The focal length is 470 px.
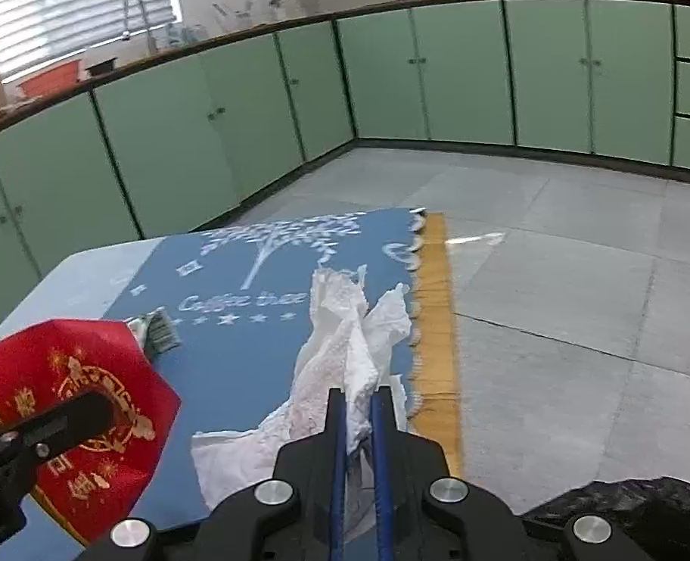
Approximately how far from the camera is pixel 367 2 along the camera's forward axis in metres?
2.53

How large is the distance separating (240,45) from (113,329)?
194.4 centimetres

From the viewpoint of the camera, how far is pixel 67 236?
1417mm

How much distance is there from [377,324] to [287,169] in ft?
6.88

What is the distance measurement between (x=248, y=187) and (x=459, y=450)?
6.174 ft

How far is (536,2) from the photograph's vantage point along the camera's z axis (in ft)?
5.00

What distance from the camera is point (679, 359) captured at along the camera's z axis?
32.62 inches

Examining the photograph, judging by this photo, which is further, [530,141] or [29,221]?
[530,141]

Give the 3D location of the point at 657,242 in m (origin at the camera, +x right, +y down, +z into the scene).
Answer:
(0.978, -0.120, 1.219)

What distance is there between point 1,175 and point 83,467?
4.920ft

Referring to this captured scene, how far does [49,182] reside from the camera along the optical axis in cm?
131.9

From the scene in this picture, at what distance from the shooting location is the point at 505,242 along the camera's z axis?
1391 mm

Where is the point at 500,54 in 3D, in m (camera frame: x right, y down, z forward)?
(0.666, -0.977, 1.761)

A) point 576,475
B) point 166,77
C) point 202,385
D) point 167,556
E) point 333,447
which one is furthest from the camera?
point 166,77

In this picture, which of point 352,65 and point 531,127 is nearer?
point 531,127

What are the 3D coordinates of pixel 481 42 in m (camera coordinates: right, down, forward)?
(0.590, -1.040, 1.779)

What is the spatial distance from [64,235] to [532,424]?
60.24 inches

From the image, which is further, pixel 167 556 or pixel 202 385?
pixel 202 385

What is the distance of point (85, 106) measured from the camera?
4.441 ft

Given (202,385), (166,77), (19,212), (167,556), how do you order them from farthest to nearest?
(166,77) → (19,212) → (202,385) → (167,556)

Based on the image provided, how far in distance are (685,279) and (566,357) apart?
504 millimetres

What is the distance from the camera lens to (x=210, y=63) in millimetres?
1696

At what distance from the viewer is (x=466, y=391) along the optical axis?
3.026 feet
